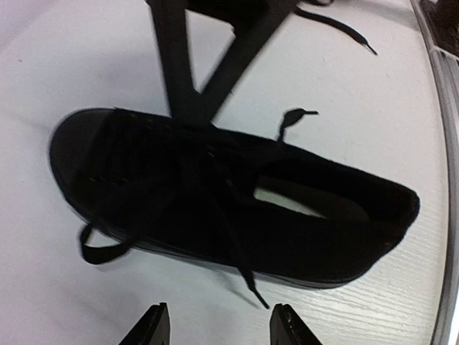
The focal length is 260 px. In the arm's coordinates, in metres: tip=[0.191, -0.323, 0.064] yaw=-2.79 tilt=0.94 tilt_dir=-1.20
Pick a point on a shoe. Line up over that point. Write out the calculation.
Shoe: pixel (165, 185)
Going straight down, the gripper lands at: (228, 313)
Error right in the image ≈ -0.033 m
Error up in the image ≈ 0.067 m
Image right, in the arm's axes = (cos(yaw), sin(yaw)) = (cos(-2.79), sin(-2.79)) = (-0.939, -0.344)
Image up, in the arm's axes = (-sin(yaw), cos(yaw)) = (0.344, -0.939)
Move = error right × image right + error up × image up = -0.033 × (-0.939, -0.344) + 0.067 × (0.344, -0.939) = (0.054, -0.052) m
New position = tip + move = (0.191, -0.323) + (0.054, -0.052) = (0.245, -0.375) m
Distance to move = √(0.054² + (-0.052)²) = 0.075 m
Lined up already (within 0.02 m)? 0.075 ≥ 0.02, so no
